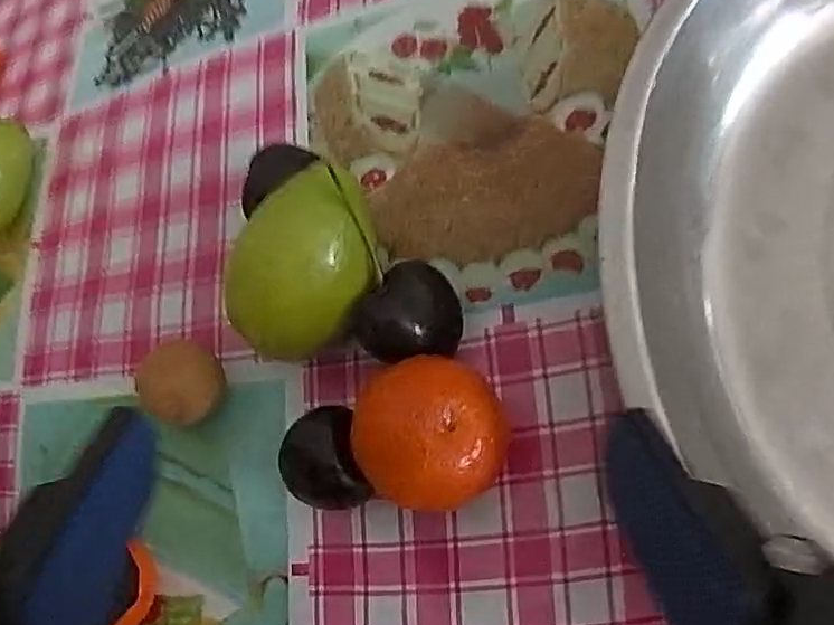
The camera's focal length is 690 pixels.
Operator: Is the brown round fruit at (181,382) down or up from the green pear-shaped fruit at (305,251), going by the image?
A: down B: up
Robot: A
Operator: Is the green pear-shaped fruit at (305,251) less broad than 9 centimeters?
A: Yes B: No
Robot: A
Operator: Is it left or right that the brown round fruit at (181,382) needs to move in order to be horizontally centred in the image?
A: left B: right
Robot: B
